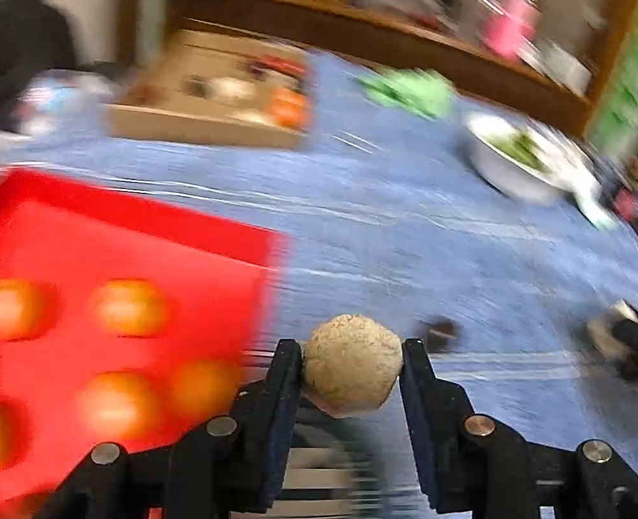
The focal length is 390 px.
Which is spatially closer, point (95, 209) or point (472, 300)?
point (95, 209)

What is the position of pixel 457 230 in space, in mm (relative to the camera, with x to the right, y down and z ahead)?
(127, -27, 346)

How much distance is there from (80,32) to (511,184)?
1.541 metres

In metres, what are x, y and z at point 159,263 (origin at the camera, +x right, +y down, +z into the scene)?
(-0.109, 0.003, 0.253)

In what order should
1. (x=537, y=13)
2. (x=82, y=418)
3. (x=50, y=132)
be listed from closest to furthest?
(x=82, y=418) → (x=50, y=132) → (x=537, y=13)

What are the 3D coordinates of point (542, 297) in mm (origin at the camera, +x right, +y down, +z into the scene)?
(194, 35, 303)

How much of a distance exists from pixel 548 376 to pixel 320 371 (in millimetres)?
218

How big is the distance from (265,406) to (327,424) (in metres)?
0.124

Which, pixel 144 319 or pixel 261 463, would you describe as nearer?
pixel 261 463

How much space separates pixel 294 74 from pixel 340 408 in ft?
1.632

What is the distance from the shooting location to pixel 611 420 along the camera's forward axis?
0.217 m

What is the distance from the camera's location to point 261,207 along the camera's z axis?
322 mm

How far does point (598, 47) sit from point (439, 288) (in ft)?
2.898

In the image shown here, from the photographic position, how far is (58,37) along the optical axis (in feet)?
2.794

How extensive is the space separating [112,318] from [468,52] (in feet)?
2.804

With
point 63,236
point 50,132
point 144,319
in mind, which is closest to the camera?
point 144,319

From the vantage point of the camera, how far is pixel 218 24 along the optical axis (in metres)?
0.907

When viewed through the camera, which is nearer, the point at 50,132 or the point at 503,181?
the point at 50,132

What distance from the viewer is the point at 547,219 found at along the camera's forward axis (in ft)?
1.287

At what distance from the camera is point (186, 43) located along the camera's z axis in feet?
1.770

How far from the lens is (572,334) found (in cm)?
27.8

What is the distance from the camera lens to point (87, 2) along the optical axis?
1.069 meters

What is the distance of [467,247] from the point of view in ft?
1.088
